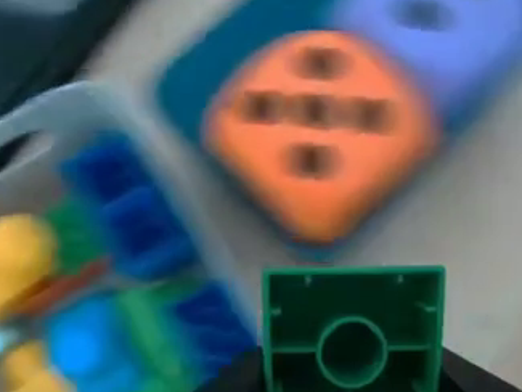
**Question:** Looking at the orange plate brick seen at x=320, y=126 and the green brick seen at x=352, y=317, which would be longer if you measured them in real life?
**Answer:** The orange plate brick.

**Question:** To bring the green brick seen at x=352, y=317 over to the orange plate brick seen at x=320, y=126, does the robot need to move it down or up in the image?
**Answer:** Up.

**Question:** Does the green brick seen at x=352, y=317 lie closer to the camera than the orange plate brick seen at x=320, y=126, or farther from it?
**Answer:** Closer.

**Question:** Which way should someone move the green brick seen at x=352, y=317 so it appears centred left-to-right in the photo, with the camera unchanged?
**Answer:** Left.

